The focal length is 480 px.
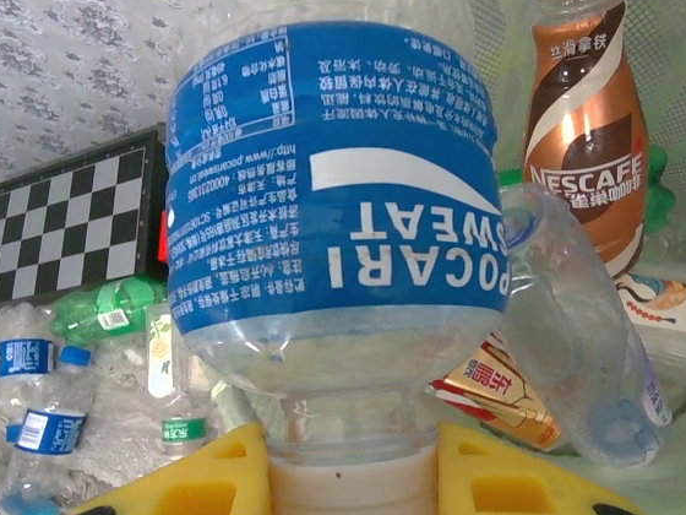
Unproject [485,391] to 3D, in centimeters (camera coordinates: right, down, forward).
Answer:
(8.6, 8.1, 28.4)

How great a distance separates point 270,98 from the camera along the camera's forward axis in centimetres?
7.2

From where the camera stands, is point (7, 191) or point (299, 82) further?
point (7, 191)

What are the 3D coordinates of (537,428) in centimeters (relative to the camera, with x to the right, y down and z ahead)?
(11.4, 10.1, 27.6)

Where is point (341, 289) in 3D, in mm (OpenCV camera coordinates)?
(0, 5, 67)

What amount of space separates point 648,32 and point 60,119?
639mm

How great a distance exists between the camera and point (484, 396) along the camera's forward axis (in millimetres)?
284

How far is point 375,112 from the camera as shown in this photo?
72 millimetres

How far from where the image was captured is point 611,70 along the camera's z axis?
0.204m

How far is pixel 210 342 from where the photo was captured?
7.5cm

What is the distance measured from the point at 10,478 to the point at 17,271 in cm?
25.1

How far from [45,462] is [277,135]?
0.580 metres

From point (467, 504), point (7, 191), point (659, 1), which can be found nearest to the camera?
point (467, 504)

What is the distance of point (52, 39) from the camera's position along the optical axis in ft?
1.596

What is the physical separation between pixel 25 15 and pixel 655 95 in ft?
1.732

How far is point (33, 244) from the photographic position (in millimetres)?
609

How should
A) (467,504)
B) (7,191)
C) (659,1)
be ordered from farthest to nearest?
(7,191) → (659,1) → (467,504)

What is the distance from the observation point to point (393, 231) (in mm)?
70

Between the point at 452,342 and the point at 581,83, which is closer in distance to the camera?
the point at 452,342

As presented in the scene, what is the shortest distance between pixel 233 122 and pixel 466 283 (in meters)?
0.044

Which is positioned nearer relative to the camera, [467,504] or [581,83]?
[467,504]

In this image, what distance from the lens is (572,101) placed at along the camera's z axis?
0.683ft

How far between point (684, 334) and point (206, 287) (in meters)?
0.280
